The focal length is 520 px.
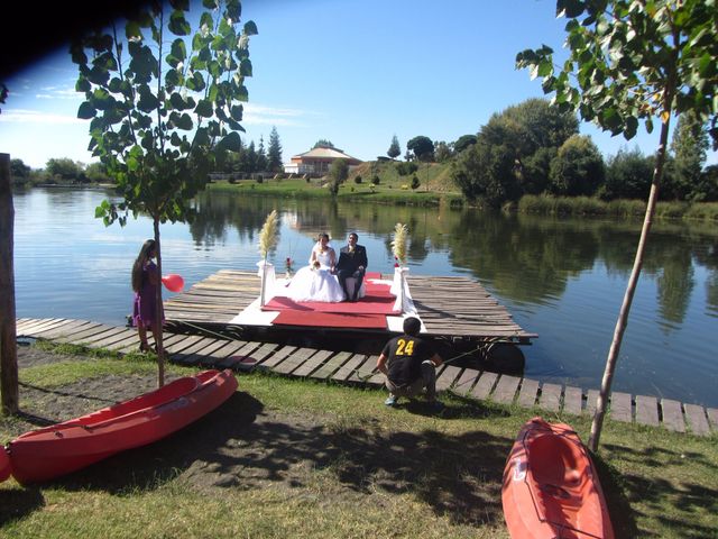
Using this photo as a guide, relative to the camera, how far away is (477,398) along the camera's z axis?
26.3 ft

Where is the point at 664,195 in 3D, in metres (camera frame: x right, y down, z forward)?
(36.06, -8.67, 61.53)

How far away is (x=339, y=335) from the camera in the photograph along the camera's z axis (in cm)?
1129

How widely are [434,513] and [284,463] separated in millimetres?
1693

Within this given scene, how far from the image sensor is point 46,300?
664 inches

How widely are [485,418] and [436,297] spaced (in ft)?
24.2

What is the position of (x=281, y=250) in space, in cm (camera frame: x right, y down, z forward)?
(-440, -104, 2944)

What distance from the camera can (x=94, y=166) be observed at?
20.3 feet

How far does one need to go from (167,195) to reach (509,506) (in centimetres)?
492

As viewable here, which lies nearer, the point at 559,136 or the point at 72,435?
the point at 72,435

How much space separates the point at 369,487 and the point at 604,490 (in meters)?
2.37

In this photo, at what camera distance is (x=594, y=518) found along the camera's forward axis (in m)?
4.24

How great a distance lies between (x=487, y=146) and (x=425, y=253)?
44109mm

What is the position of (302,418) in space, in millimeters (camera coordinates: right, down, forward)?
(-728, 1910, 6703)

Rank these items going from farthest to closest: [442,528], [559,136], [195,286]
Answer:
[559,136], [195,286], [442,528]

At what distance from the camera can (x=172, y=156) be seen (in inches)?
236

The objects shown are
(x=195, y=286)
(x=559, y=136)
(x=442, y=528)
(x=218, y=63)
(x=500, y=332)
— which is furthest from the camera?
(x=559, y=136)

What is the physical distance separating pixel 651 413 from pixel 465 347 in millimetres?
4220

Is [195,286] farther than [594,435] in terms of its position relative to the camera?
Yes

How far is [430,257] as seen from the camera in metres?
29.3

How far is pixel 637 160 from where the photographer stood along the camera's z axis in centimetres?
6481

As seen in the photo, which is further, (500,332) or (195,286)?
(195,286)

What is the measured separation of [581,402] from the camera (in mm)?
8078
